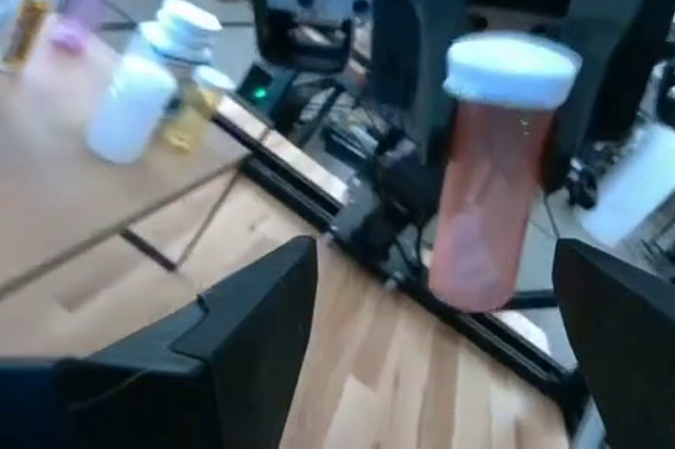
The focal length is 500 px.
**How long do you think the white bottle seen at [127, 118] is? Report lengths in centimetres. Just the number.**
6.7

